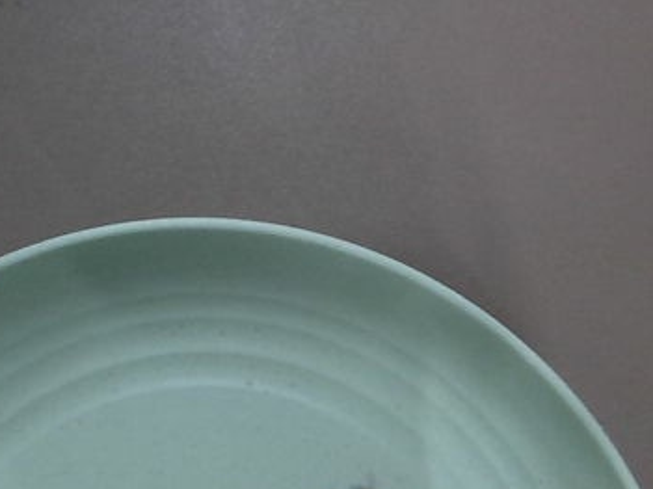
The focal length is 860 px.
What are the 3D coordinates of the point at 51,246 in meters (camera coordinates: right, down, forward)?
(-0.064, 0.000, 0.199)

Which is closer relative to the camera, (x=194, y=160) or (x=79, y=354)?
(x=79, y=354)

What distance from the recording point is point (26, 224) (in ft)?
0.748

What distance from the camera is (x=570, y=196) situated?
24.1cm

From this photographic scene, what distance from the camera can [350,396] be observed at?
22.2 centimetres

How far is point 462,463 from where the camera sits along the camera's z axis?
21.9cm

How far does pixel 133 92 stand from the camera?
0.772 ft

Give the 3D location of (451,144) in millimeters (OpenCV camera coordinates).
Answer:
(35, -28, 240)

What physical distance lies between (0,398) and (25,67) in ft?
0.295

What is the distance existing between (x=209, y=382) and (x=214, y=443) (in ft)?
0.051

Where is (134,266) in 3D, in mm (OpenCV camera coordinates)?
(-46, 5, 207)

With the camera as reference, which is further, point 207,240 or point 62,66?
point 62,66

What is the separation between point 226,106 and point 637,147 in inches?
4.57

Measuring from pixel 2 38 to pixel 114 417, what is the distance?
10.8cm

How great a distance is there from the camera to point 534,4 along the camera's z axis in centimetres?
24.8

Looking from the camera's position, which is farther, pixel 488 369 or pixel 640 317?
pixel 640 317

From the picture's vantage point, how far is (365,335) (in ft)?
0.711

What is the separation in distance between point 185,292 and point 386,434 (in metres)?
0.063

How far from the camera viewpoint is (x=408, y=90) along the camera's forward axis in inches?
9.51

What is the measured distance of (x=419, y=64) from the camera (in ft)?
0.797

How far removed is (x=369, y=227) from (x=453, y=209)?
2.4 centimetres
